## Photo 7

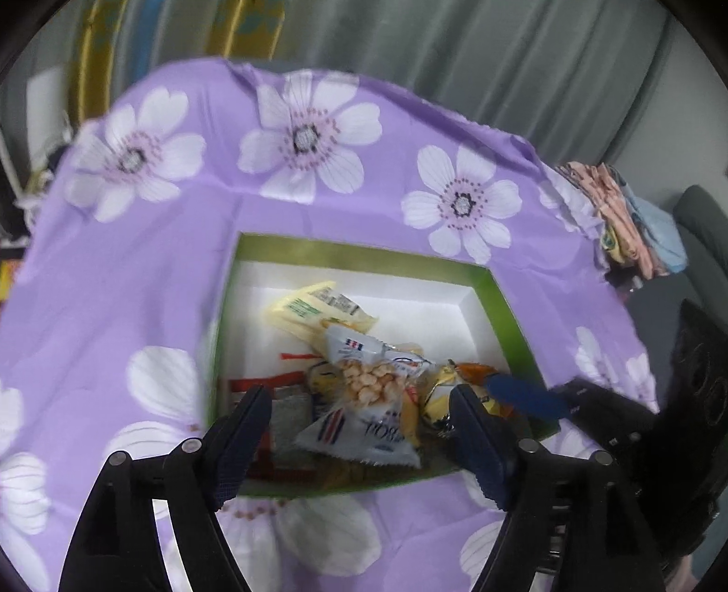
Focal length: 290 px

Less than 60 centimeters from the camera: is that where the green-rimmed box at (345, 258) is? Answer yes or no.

yes

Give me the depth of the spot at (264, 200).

The depth is 38.8 centimeters.

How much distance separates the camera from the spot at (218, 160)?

37.5 centimeters or so.

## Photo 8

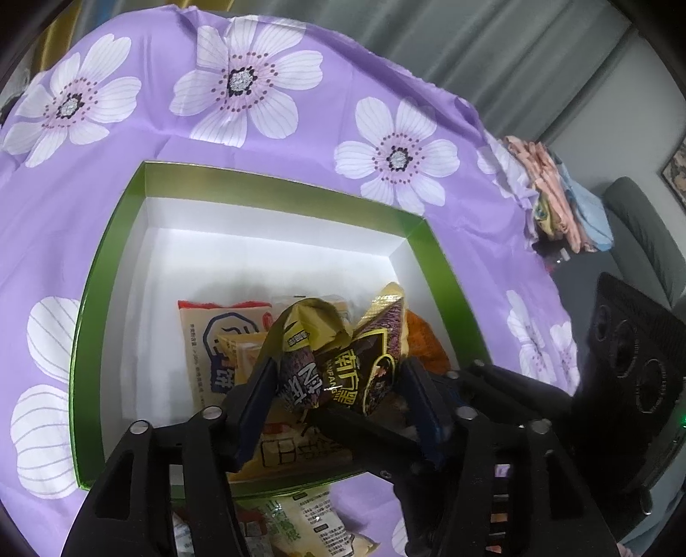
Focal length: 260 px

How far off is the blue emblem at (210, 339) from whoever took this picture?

The camera is 15.5 centimeters from the blue emblem at (210, 339).

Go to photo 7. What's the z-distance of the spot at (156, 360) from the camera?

18.7 centimeters.

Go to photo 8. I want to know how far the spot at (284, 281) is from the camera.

Roughly 22.5 centimeters.

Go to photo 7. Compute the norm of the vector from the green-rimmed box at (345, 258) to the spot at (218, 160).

approx 30.0 centimeters

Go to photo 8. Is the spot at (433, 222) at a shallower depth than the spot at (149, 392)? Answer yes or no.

no

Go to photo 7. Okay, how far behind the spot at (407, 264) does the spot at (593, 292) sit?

I'd say 29.4 centimeters.

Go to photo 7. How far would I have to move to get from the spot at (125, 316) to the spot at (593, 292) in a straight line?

That's roughly 91.7 centimeters.

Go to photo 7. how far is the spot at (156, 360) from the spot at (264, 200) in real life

Close to 28.0 centimeters.

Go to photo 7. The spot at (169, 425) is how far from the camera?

That's 16.1 centimeters.

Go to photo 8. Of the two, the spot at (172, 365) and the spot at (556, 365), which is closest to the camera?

The spot at (172, 365) is closer.

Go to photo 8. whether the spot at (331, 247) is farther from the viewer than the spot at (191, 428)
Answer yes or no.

yes

